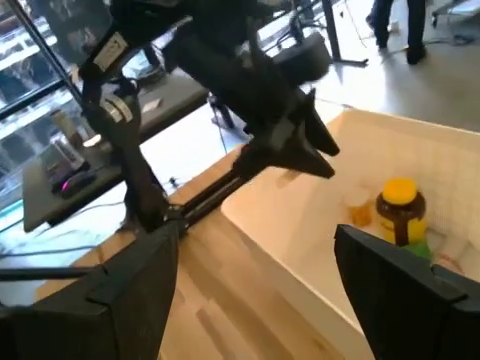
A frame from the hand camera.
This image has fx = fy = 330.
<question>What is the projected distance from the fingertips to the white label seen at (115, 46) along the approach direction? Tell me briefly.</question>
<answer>Approx. 31.0 cm.</answer>
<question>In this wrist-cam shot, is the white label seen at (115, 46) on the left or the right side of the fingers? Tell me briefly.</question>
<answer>It's left for the white label seen at (115, 46).</answer>
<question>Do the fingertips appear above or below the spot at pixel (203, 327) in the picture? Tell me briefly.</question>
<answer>The fingertips appear above the spot at pixel (203, 327) in the picture.</answer>
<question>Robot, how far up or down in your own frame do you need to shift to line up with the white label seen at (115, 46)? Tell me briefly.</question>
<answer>Around 7.1 cm up, I think.</answer>
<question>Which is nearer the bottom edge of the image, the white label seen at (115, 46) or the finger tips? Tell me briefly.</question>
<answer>The finger tips are nearer the bottom of the image than the white label seen at (115, 46).</answer>
